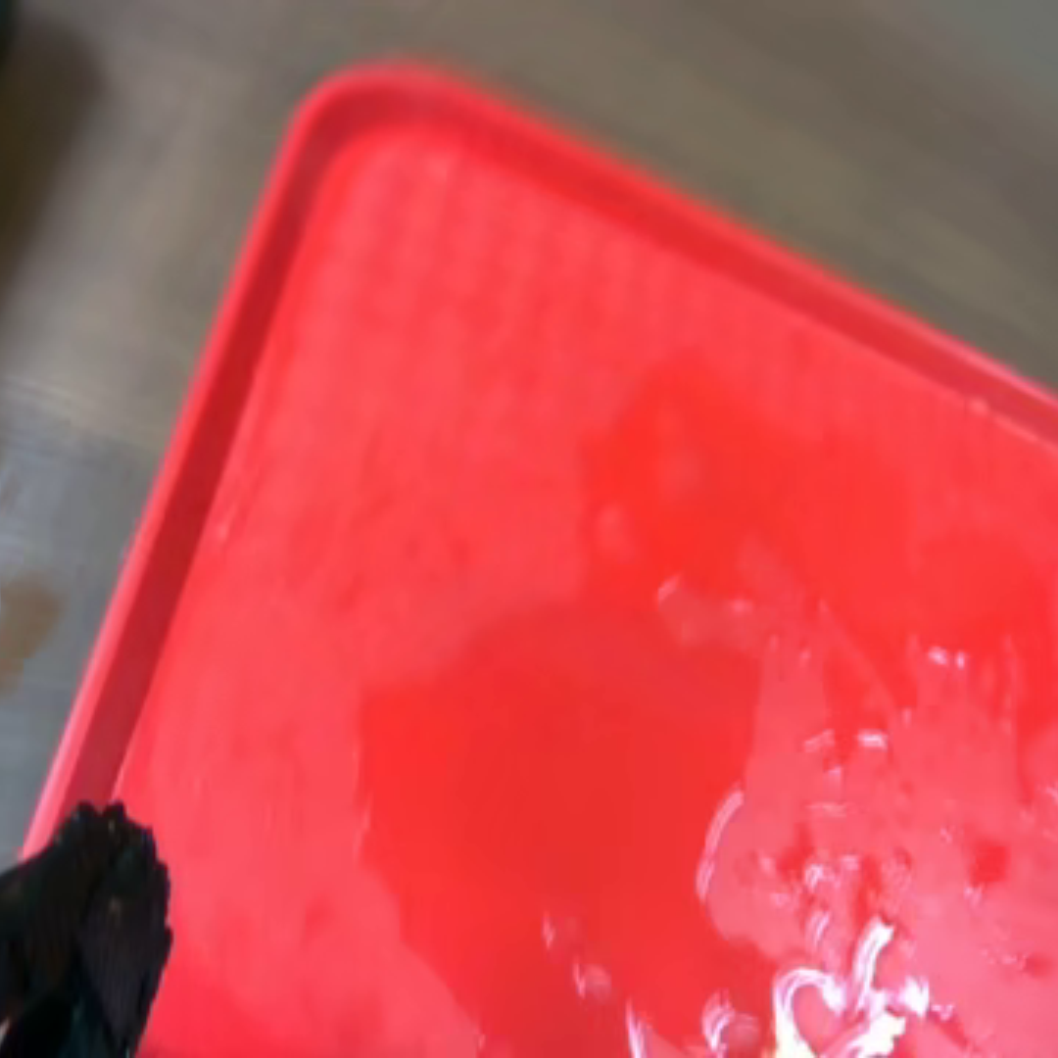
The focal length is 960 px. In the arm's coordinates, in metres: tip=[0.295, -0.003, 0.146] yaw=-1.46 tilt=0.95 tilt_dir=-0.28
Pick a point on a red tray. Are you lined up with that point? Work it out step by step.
Red tray: pixel (639, 706)
Where the gripper would land if it went straight down: (308, 897)
Offset right in the picture ≈ 0.089 m
Offset up in the picture ≈ 0.056 m
Picture right, in the arm's axes = (cos(yaw), sin(yaw)) = (cos(-1.46), sin(-1.46)) = (0.111, -0.994)
Picture up, in the arm's axes = (-sin(yaw), cos(yaw)) = (0.994, 0.111)
Move = offset right × picture right + offset up × picture up = 0.089 × (0.111, -0.994) + 0.056 × (0.994, 0.111) = (0.066, -0.082) m
Goal = tip + move = (0.295, -0.003) + (0.066, -0.082) = (0.361, -0.085) m
Length of the move = √(0.066² + (-0.082)²) = 0.105 m
Lined up (within 0.02 m)? 0.105 ≥ 0.02, so no
